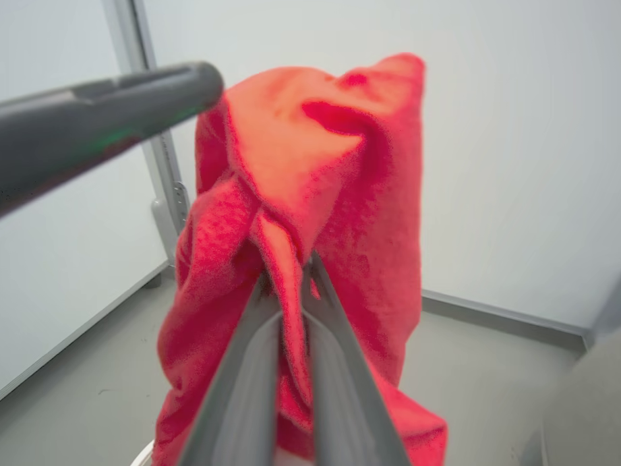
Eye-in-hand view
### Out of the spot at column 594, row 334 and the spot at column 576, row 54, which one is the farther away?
the spot at column 594, row 334

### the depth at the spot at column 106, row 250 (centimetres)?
about 65.2 centimeters

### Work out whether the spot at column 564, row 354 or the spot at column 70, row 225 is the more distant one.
the spot at column 564, row 354

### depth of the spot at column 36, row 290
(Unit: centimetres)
about 53.7 centimeters

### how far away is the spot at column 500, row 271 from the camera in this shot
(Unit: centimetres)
about 65.5 centimeters

